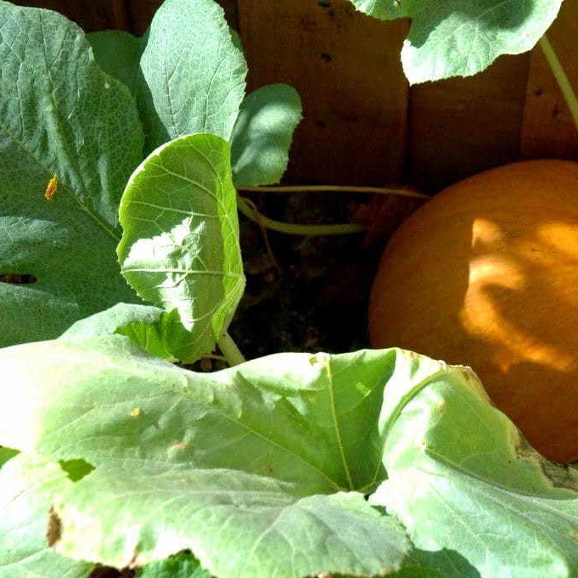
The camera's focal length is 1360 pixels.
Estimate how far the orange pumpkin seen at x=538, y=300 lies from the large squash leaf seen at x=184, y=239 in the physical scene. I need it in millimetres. About 319 millimetres.
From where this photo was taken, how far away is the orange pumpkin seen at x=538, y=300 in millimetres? About 1157 millimetres.
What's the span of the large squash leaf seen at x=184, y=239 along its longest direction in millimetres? About 163 millimetres.
